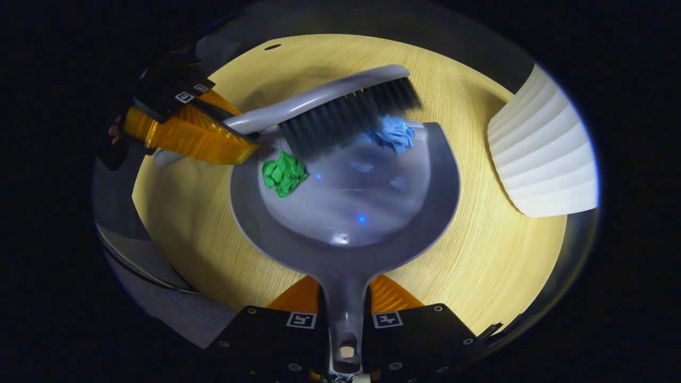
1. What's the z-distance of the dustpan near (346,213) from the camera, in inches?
6.6
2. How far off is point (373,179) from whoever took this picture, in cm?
16.8
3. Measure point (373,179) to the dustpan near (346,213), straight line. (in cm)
4.6
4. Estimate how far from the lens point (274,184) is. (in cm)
16.6
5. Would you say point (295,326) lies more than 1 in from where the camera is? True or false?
true
